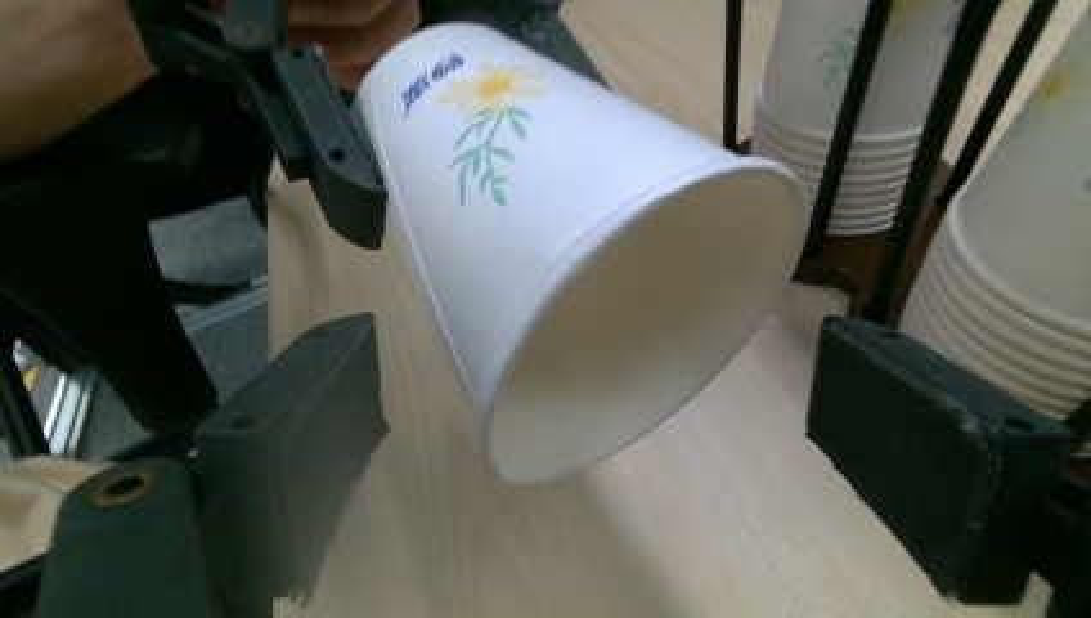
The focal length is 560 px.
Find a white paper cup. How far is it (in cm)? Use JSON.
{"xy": [595, 238], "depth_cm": 6.0}
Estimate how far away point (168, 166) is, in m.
0.34
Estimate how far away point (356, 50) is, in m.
0.17
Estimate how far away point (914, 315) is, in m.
0.18
